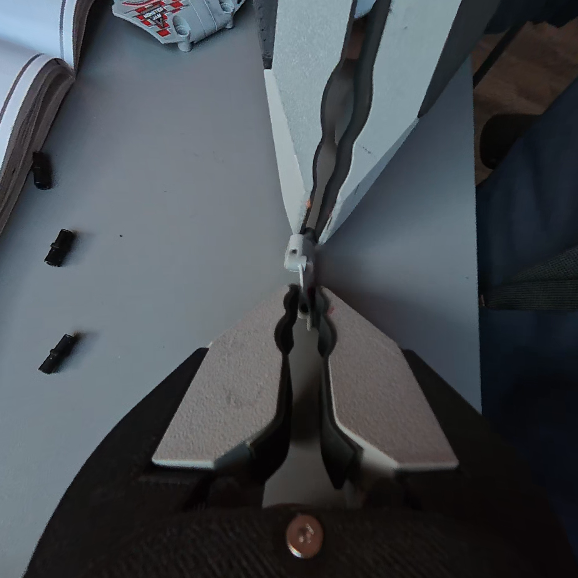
The camera sees the grey worktop at (162, 157) at a depth of one hundred sixty-seven millimetres.
Looking through the camera, the spot at (233, 416) is about seventy-two millimetres away.
distance from the spot at (126, 154) to the grey worktop at (162, 157) is roughly sixteen millimetres
The spot at (403, 34) lies at roughly one hundred eighteen millimetres from the camera.
